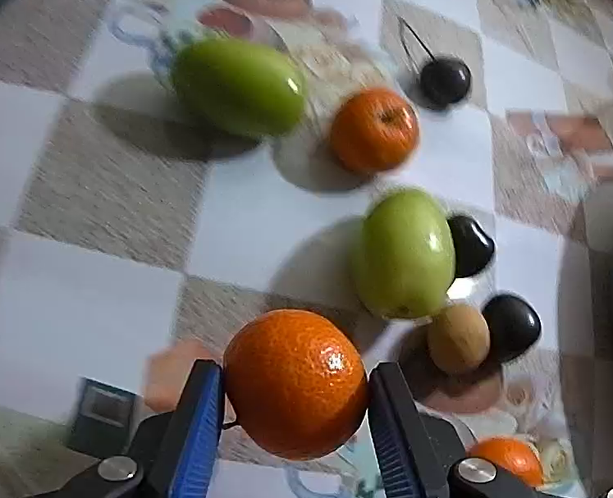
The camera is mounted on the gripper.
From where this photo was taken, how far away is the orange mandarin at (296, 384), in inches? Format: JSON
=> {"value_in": 4.4}
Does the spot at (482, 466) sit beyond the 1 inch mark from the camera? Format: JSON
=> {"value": true}
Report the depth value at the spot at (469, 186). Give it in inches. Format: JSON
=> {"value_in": 9.1}
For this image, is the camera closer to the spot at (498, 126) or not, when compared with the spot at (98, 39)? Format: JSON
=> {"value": false}
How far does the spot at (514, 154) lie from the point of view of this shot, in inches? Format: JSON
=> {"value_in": 9.8}
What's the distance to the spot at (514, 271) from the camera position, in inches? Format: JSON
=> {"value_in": 8.8}
